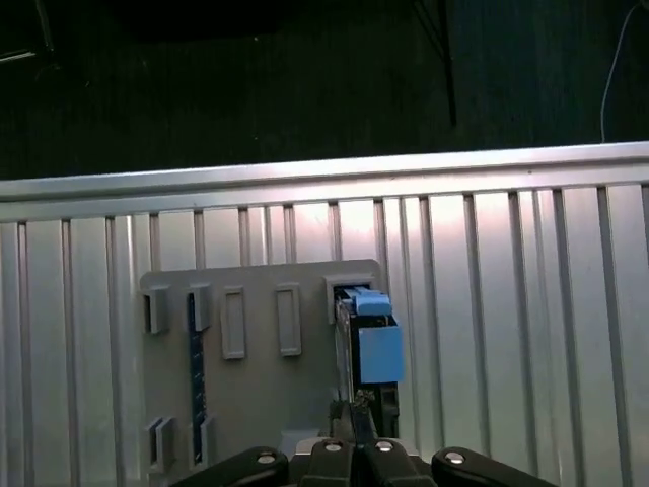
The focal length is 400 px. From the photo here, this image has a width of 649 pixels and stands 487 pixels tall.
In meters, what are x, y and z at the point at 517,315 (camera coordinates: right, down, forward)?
(0.169, 0.059, 0.349)

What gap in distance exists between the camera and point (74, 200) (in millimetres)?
355

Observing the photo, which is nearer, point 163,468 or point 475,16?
point 163,468

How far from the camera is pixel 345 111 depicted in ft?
3.88

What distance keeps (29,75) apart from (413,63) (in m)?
1.15

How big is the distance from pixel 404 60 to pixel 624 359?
1.07 metres

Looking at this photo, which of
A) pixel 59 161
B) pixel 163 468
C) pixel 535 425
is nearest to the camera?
pixel 163 468

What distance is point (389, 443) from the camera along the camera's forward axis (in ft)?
0.38

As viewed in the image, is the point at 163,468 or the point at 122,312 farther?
the point at 122,312

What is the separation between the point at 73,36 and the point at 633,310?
1.50 metres

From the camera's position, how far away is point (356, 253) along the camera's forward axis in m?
0.35

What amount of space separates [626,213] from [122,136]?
1241 millimetres

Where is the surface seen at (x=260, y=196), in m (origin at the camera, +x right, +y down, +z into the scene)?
(-0.057, -0.046, 0.354)

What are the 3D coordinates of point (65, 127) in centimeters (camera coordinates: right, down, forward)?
(-77.6, -36.1, 118.7)

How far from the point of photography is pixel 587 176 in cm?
35.4

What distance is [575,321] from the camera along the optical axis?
34.8 centimetres

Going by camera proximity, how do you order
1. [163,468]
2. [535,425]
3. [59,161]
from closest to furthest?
1. [163,468]
2. [535,425]
3. [59,161]

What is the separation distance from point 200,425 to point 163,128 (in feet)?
3.50

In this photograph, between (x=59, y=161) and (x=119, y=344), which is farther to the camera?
(x=59, y=161)

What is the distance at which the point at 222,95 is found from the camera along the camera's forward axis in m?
1.19

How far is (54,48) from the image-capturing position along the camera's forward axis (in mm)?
1052

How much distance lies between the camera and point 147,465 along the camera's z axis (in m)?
0.32

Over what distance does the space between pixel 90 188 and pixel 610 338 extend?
0.48 meters
